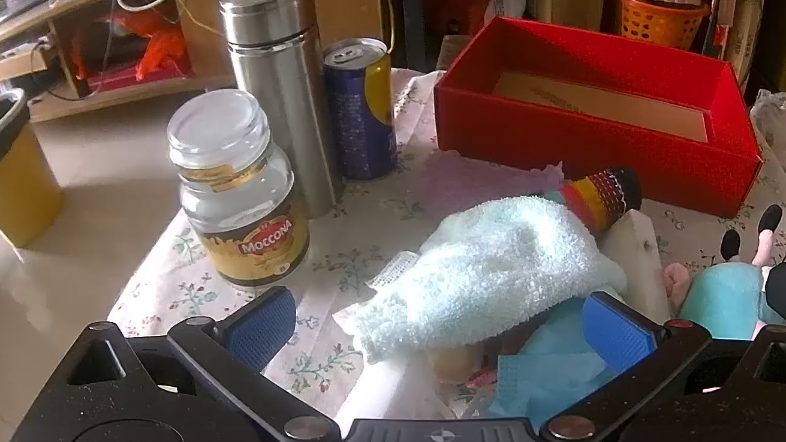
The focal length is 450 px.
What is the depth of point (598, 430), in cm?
5.8
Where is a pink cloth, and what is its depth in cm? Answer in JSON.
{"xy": [478, 177], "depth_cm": 36.8}
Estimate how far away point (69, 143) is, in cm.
89.3
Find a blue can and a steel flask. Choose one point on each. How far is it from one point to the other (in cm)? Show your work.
Blue can: pixel (358, 106), depth: about 32.7 cm
Steel flask: pixel (281, 87), depth: about 27.1 cm
Difference in the image plane: about 4.2 cm
Depth difference = 32.7 - 27.1 = 5.6 cm
Straight-line distance = sqrt(difference in the image plane^2 + depth difference^2) = sqrt(4.2^2 + 5.6^2) = 7.0 cm
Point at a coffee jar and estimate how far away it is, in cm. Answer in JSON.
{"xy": [239, 194], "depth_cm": 24.0}
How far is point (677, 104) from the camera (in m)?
0.456
